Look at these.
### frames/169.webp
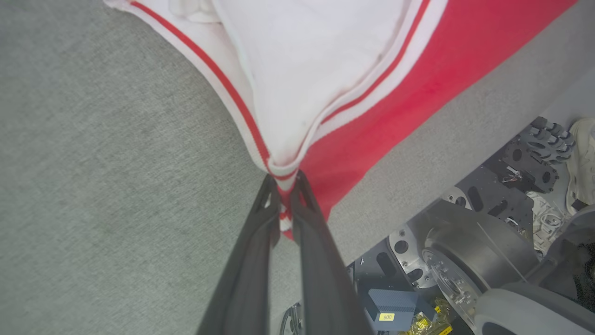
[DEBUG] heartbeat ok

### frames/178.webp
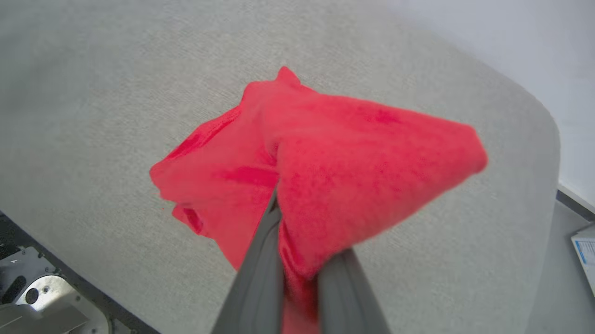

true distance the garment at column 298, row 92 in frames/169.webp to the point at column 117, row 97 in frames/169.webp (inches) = 4
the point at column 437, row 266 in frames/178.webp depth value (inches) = 9
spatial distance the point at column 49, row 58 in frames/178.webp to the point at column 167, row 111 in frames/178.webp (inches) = 6
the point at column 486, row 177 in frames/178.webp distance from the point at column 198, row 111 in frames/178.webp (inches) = 13
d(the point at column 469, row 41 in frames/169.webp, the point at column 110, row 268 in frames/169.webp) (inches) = 11
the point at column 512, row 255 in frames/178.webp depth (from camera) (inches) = 9
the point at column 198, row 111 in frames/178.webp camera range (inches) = 9
